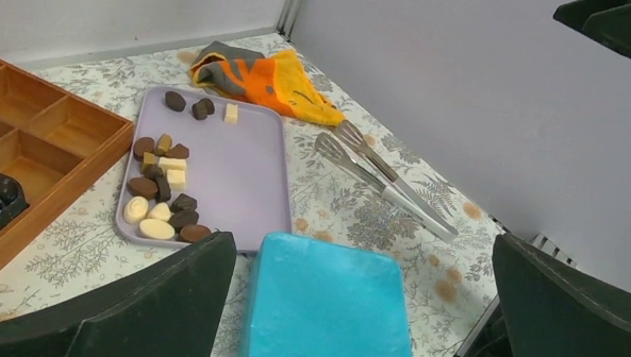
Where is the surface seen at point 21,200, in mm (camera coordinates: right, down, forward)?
(-288, 22, 486)

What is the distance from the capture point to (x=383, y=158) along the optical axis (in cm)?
85.3

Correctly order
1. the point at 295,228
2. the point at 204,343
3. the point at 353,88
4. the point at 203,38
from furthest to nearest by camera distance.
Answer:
the point at 353,88 → the point at 203,38 → the point at 295,228 → the point at 204,343

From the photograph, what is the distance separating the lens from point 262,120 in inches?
31.62

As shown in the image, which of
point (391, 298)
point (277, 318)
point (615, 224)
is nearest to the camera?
point (277, 318)

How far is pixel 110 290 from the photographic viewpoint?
0.323 feet

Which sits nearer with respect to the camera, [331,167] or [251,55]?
[331,167]

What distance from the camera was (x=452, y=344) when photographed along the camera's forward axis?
613mm

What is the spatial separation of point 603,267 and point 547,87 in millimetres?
357

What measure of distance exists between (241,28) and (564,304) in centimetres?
100.4

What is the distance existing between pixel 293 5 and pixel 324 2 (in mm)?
80

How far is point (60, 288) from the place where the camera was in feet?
1.66

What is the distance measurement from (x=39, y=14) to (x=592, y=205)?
938 millimetres

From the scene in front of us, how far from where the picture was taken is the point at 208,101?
0.77 m

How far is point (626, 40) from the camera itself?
31.8 centimetres

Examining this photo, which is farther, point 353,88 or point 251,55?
point 353,88

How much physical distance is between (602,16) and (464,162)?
2.006 ft

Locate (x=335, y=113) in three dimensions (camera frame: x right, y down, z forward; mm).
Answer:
(40, -121, 851)

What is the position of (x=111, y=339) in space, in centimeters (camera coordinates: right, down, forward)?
(-3.5, 2.8, 8.3)

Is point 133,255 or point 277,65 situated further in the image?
point 277,65

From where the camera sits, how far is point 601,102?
2.328ft

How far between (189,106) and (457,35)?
1.624 feet

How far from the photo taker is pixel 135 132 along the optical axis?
0.67 m
